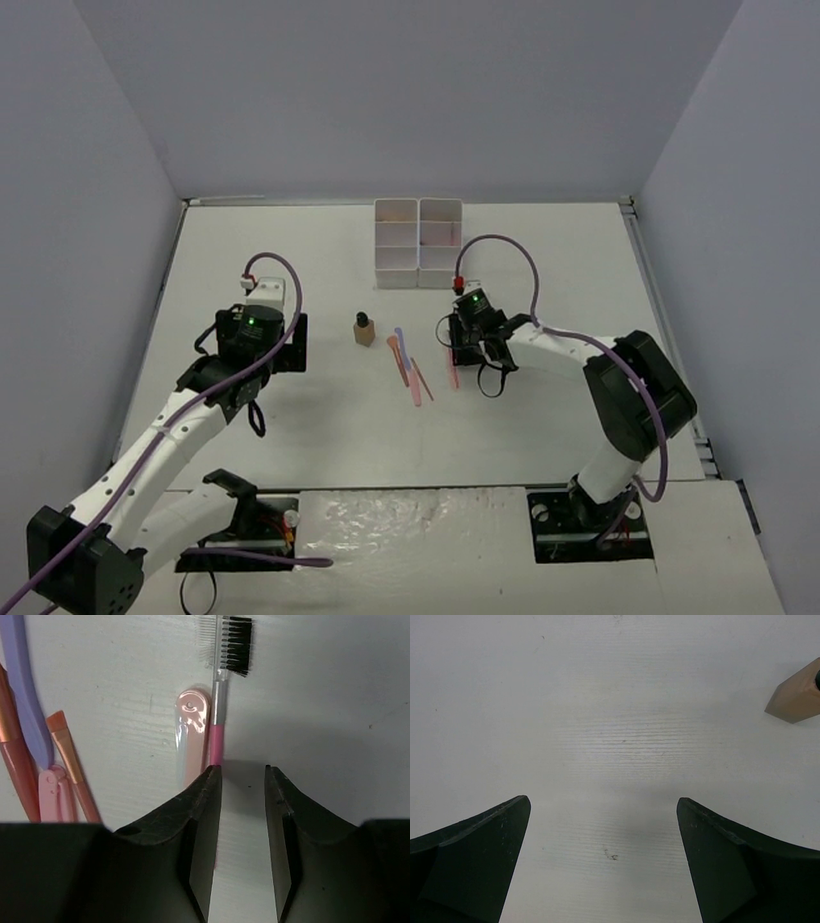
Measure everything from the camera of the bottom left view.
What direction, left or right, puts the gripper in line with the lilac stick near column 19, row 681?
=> Left
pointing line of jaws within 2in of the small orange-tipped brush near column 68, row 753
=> No
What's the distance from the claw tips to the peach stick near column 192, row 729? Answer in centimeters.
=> About 3.1cm
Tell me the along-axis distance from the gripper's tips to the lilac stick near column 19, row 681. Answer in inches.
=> About 1.4in
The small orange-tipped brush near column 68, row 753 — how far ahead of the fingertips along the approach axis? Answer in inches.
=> About 0.6in
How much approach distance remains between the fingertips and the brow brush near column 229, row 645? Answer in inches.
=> About 1.4in
